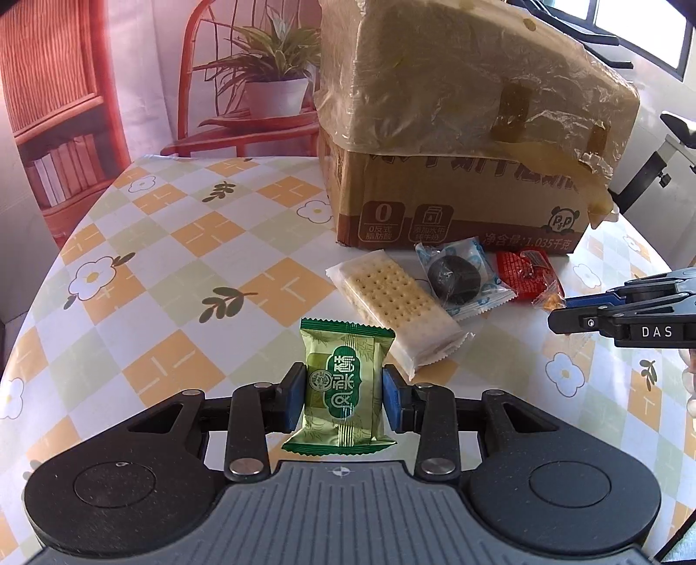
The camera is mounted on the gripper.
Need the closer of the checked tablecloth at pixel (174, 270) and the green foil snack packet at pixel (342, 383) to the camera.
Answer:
the green foil snack packet
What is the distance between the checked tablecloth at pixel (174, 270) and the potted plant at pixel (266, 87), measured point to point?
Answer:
around 486 mm
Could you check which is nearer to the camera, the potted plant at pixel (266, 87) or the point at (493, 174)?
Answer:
the point at (493, 174)
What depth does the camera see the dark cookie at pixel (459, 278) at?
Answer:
around 240 mm
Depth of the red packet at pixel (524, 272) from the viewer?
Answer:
around 271 mm
